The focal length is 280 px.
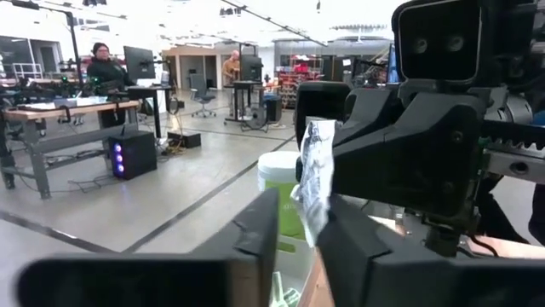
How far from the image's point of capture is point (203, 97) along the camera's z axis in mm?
5701

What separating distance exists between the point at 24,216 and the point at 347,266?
3.27 meters

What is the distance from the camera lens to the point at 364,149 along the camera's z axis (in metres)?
0.12

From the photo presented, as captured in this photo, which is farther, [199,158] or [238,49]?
[238,49]

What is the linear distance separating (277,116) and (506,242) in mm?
5213

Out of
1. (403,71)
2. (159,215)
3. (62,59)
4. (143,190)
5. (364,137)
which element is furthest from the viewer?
(62,59)

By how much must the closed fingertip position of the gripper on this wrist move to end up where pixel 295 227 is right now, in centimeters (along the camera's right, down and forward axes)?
(3.0, 11.4, 40.5)

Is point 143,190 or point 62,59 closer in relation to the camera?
point 143,190

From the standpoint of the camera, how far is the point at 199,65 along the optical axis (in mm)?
5735

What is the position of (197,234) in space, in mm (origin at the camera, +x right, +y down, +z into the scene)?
(-612, 628, 2208)

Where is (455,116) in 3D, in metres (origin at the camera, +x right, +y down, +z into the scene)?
(0.081, -0.018, 0.123)

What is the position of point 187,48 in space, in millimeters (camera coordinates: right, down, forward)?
(-1774, -2203, 5633)

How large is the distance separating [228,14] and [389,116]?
6.01 meters

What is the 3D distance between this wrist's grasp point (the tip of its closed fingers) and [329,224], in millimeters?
27

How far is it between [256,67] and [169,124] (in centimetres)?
204.7

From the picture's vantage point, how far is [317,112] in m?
0.21

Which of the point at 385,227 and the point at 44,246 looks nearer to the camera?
the point at 385,227

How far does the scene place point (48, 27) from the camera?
4562 millimetres

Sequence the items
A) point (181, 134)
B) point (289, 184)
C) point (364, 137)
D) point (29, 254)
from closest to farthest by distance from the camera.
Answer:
point (364, 137)
point (289, 184)
point (29, 254)
point (181, 134)

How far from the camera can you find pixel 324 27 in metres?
5.50

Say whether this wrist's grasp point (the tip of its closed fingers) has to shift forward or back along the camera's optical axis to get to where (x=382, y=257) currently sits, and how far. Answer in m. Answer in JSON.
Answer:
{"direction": "back", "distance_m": 0.052}

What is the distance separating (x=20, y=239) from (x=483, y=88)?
2.90 m

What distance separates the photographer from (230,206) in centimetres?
267.2

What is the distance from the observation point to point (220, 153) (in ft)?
14.22

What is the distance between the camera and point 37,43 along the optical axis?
14.711ft

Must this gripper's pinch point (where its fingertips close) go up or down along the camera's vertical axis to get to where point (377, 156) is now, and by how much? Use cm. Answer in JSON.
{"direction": "up", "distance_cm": 1.9}

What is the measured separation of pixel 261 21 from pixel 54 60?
12.297 ft
